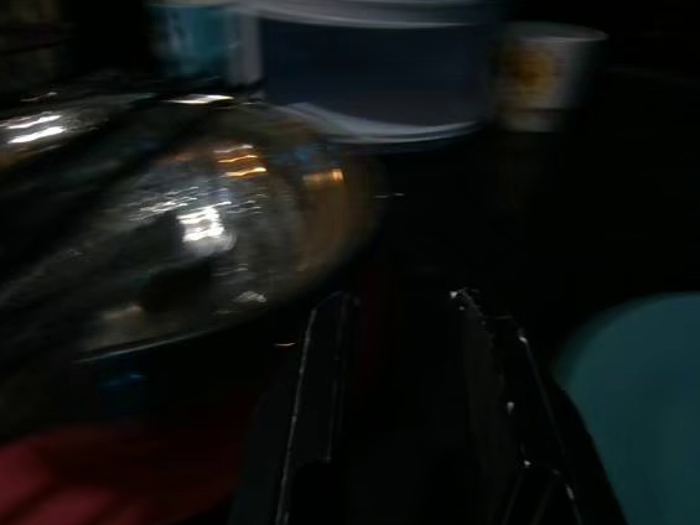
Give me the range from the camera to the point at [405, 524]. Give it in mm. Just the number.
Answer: 160
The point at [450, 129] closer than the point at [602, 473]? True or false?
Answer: false
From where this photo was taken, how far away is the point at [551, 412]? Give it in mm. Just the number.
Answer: 74
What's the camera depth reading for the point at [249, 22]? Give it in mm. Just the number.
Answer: 346
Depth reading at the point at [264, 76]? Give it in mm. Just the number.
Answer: 367
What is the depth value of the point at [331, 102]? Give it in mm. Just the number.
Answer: 377
